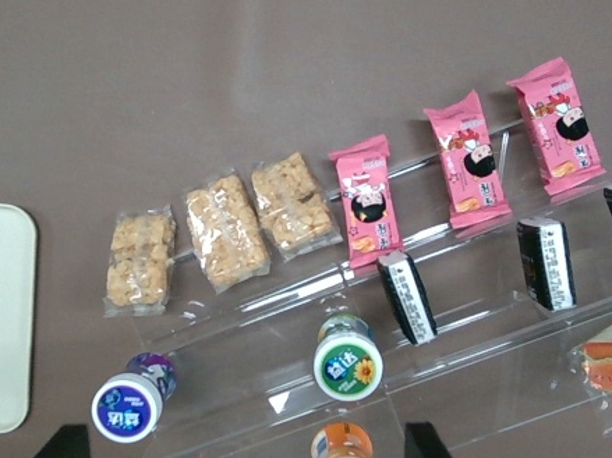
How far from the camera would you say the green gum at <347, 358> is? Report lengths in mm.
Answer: 433
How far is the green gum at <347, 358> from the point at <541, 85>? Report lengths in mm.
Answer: 318
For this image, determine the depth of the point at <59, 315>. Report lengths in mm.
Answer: 599
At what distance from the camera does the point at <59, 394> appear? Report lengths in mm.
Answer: 604
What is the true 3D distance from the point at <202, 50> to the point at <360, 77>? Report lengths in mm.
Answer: 172
